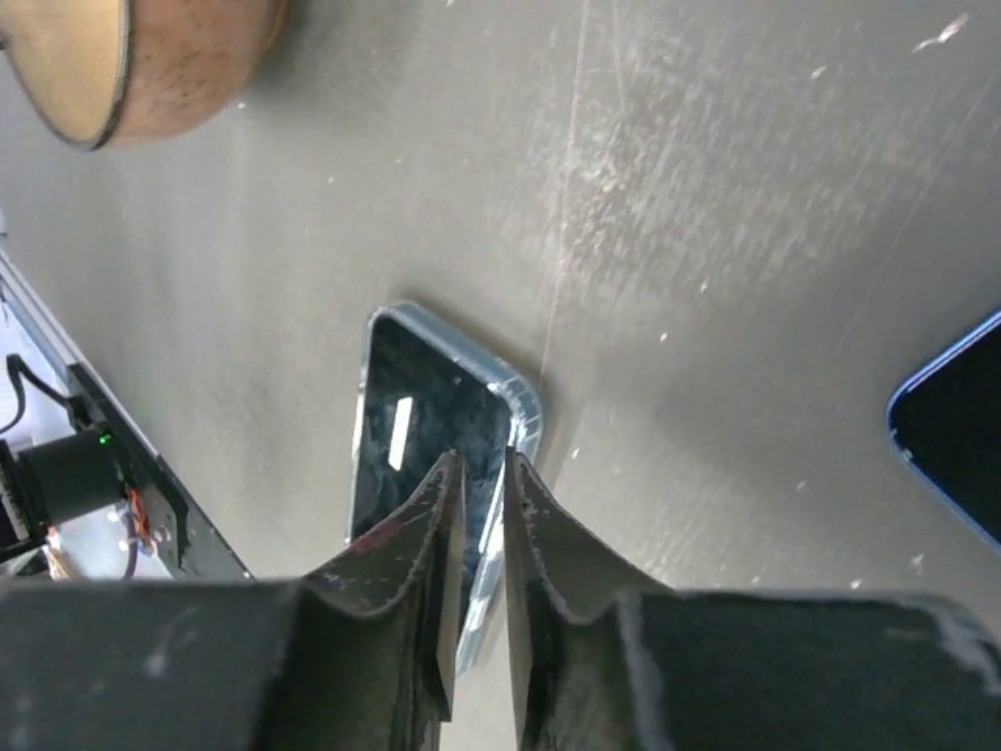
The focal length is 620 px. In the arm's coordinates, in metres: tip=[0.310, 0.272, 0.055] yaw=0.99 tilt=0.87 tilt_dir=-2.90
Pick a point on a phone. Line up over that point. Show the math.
Phone: pixel (410, 410)
Where the gripper would land: (578, 416)
Error right in the image ≈ -0.064 m
Error up in the image ≈ -0.012 m
Image right, in the arm's axes = (cos(yaw), sin(yaw)) = (cos(0.99), sin(0.99)) = (0.549, 0.836)
Image up, in the arm's axes = (-sin(yaw), cos(yaw)) = (-0.836, 0.549)
Move = error right * image right + error up * image up = -0.064 * (0.549, 0.836) + (-0.012) * (-0.836, 0.549) = (-0.025, -0.060) m
Target = tip + move = (0.310, 0.272) + (-0.025, -0.060) = (0.285, 0.212) m
Distance to move = sqrt((-0.025)^2 + (-0.060)^2) = 0.065 m
Lined up already (within 0.02 m)? 0.065 >= 0.02, so no
